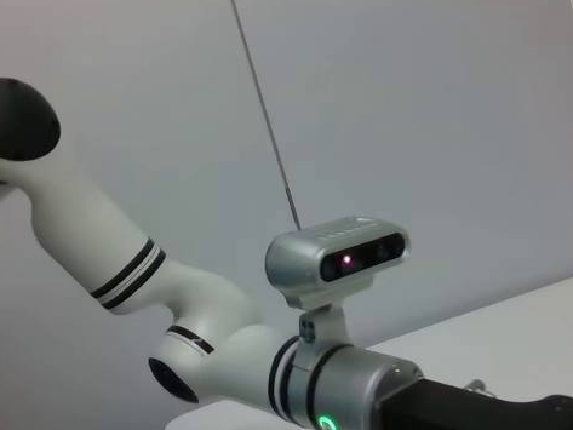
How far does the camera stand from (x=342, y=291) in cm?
48.7

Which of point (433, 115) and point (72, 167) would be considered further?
point (433, 115)

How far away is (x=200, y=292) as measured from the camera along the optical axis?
0.593 metres

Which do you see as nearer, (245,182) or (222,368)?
(222,368)

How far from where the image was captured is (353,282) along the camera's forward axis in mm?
484

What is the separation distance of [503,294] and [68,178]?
0.603 meters

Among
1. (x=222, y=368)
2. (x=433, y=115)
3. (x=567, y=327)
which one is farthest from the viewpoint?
(x=433, y=115)

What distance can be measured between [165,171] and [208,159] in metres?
0.054

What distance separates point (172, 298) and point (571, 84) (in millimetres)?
608

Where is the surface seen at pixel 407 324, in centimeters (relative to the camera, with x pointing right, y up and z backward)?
(15.5, -14.0, -93.6)

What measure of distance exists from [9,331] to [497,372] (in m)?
0.549

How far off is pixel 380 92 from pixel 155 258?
0.428 m

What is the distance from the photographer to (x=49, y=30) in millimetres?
844

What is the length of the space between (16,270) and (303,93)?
395 mm

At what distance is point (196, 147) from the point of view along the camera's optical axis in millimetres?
881

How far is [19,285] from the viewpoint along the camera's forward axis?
2.825 ft

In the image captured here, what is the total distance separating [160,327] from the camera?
88.9 cm

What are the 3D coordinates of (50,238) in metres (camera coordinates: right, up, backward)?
(-0.180, -0.018, -0.567)

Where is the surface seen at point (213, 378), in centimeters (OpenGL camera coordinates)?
(-5.5, -12.4, -55.8)

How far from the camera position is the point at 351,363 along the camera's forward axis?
1.552 feet

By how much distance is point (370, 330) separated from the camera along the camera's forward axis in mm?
932

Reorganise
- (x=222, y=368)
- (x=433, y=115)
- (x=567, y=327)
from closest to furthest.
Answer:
(x=222, y=368) → (x=567, y=327) → (x=433, y=115)

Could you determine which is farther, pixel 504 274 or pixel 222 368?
pixel 504 274
